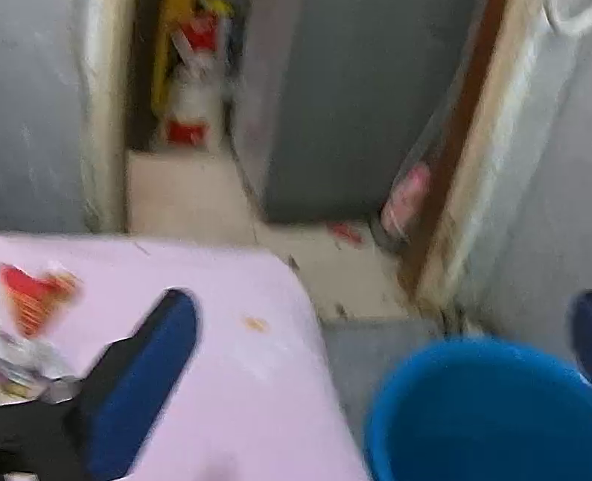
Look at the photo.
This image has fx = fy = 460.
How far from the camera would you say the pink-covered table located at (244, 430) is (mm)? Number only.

219

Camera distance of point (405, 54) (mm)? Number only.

1057

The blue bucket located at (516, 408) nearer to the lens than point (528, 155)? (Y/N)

Y.

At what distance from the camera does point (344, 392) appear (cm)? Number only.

85.6

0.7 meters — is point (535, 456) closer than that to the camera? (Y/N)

Y.

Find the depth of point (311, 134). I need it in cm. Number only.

113.3

